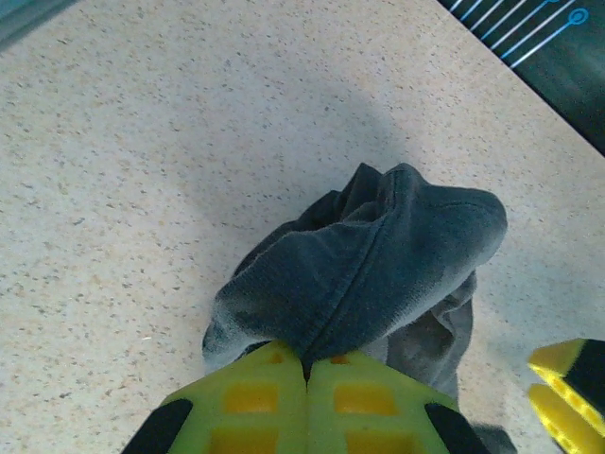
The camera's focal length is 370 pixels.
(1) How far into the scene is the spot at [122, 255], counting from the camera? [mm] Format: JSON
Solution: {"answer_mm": 273}
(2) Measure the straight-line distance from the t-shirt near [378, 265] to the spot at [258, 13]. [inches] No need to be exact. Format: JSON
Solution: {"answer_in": 14}
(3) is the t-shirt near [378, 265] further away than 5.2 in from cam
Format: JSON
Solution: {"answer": false}
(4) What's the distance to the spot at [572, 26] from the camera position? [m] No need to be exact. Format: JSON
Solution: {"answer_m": 0.42}
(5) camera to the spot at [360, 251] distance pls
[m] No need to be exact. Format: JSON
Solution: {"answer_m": 0.10}
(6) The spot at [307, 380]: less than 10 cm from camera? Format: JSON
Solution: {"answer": true}
